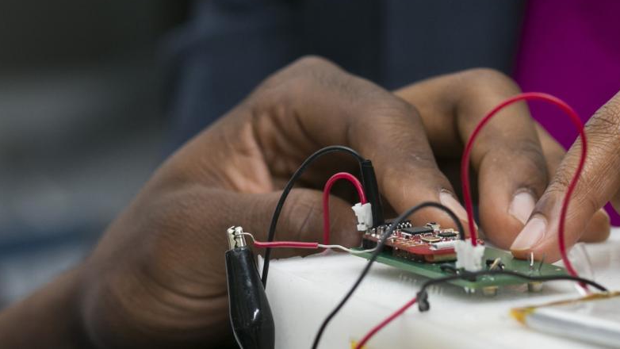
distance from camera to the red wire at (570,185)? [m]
It's 0.407 m away.
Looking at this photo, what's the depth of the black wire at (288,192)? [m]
Roughly 0.439 m.
